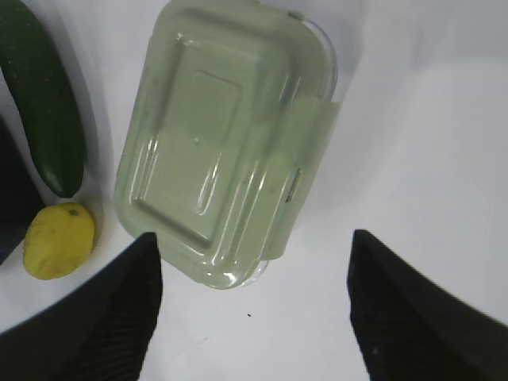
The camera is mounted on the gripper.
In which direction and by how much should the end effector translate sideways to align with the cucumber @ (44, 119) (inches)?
Should be 5.9 inches to the left.

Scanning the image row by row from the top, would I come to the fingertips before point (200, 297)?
Yes.

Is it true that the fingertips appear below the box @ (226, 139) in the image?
Yes.

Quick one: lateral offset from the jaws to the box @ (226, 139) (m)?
Best guess: 0.011 meters to the left.

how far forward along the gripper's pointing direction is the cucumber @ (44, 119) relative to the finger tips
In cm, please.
Approximately 18.3 centimeters.

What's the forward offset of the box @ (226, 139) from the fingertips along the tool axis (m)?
I'd say 0.075 meters.

